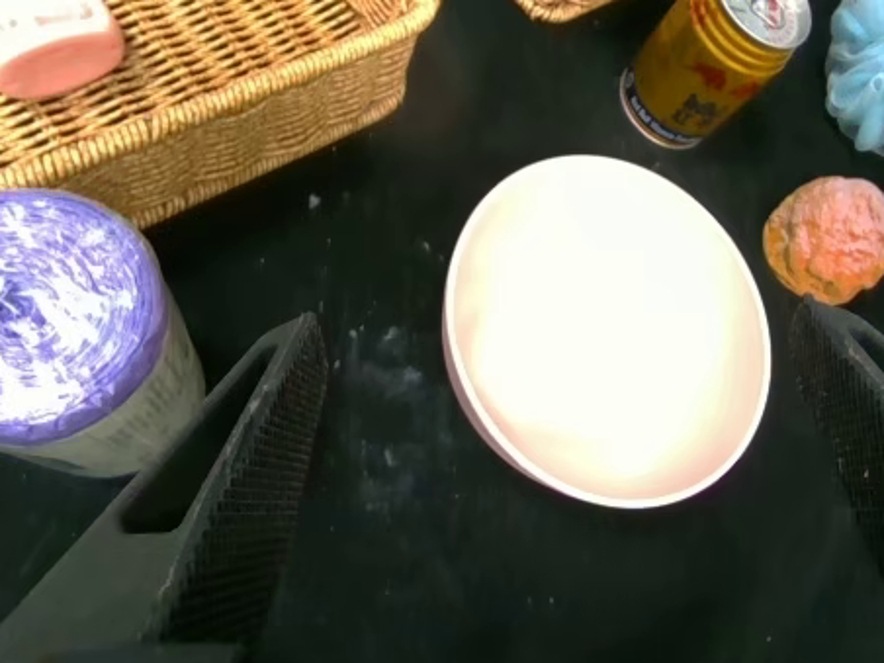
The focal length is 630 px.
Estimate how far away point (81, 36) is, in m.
0.244
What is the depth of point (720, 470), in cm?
25.6
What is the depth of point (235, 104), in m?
0.229
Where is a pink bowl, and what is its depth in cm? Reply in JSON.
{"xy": [607, 343], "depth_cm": 31.9}
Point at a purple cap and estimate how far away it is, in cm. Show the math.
Pixel: (30, 300)
Opposite edges: (30, 190), (30, 442)
Size in pixels = 442 - 190 = 252 px
Actual size ≈ 6.2 cm
Distance from the camera = focal length * actual size / size in pixels = 630 * 6.2 / 252 = 15.5 cm
